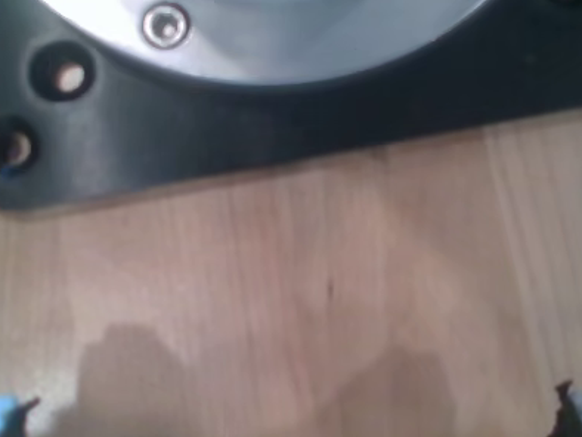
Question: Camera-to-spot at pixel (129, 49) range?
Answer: 15.7 centimeters.

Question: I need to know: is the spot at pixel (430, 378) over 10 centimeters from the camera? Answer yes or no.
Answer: Yes.

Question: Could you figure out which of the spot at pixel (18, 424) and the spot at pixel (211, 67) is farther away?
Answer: The spot at pixel (211, 67).

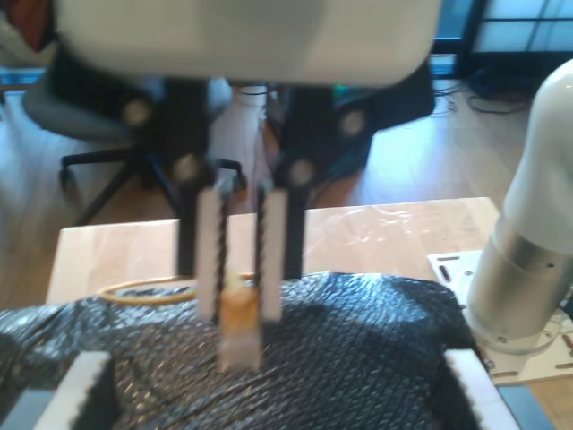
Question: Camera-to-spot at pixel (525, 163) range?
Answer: 51.9 centimeters.

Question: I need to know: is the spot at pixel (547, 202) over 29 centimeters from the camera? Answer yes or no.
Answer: Yes.

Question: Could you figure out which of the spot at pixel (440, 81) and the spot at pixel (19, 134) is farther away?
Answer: The spot at pixel (440, 81).

